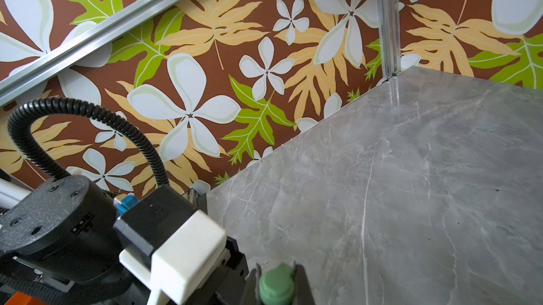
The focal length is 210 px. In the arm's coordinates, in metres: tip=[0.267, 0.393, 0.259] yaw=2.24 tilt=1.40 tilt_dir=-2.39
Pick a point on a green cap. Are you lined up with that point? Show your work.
Green cap: pixel (275, 286)
Where the gripper would land, going straight down: (267, 280)
Gap right in the image ≈ 0.010 m
Gap up in the image ≈ -0.009 m
Image right, in the arm's axes = (cos(yaw), sin(yaw)) = (cos(2.24), sin(2.24)) = (-0.620, 0.784)
Image up, in the arm's axes = (-sin(yaw), cos(yaw)) = (-0.784, -0.620)
Move = gap right × image right + gap up × image up = 0.010 × (-0.620, 0.784) + (-0.009) × (-0.784, -0.620) = (0.001, 0.013) m
Target = tip + move = (0.267, 0.393) + (0.001, 0.013) = (0.268, 0.406) m
Distance to move = √(0.001² + 0.013²) = 0.013 m
Lined up (within 0.02 m)? 0.013 < 0.02, so yes
